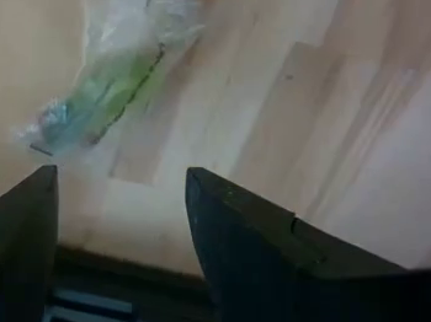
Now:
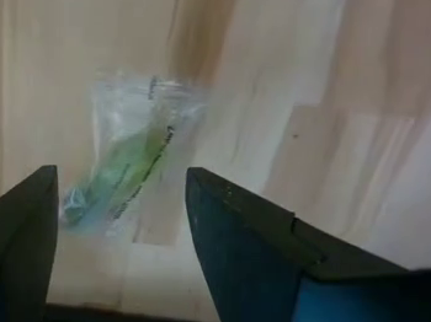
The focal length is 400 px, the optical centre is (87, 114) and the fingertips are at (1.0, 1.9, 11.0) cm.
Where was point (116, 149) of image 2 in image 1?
[102, 61]
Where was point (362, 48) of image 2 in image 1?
out of view
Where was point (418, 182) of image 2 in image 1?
[403, 144]
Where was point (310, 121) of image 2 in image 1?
[307, 62]
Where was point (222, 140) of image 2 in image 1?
[214, 72]
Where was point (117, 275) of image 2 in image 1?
[89, 212]
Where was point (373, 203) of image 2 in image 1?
[356, 161]
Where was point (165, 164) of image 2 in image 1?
[152, 88]
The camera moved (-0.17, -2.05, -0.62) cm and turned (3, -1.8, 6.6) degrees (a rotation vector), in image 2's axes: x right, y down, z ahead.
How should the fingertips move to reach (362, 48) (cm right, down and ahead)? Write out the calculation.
Match in image 1: out of view, so can't triangulate
Depth by eye ≈ 11.8 cm
Right of the camera = (x − centre x) × depth / focal length = (362 − 87) × 11.8 / 400 = 8.1 cm
Down from the camera = (y − centre y) × depth / focal length = (48 − 114) × 11.8 / 400 = -1.9 cm
From the fingertips = (right, down, depth) − fingertips = (8.1, -1.9, 11.8) − (1.0, 1.9, 11.0) = (7.1, -3.8, 0.8) cm
Is that point where the fingertips would close? no
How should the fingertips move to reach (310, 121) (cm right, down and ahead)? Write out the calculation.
Match in image 1: (307, 62)
Lens distortion: small
Without the rotation = (307, 62) rotated by (-3, 1.8, -6.6) degrees = (316, 57)
Parallax in y = 57 − 121 = -64 px
Pixels from centre = 57 − 114 = -57 px
Depth = (focal length × move down − pixels from centre × move ahead) / parallax = (400 × (-2.05) − (-57) × (-0.62)) / (-64) = (-820 − 35.34) / (-64) = -855.34 / (-64) = 13.4 cm
Right of the camera = (x − centre x) × depth / focal length = (310 − 87) × 13.4 / 400 = 7.5 cm
Down from the camera = (y − centre y) × depth / focal length = (121 − 114) × 13.4 / 400 = 0.2 cm
From the fingertips = (right, down, depth) − fingertips = (7.5, 0.2, 13.4) − (1.0, 1.9, 11.0) = (6.5, -1.7, 2.4) cm
Is that point where the fingertips would close? no
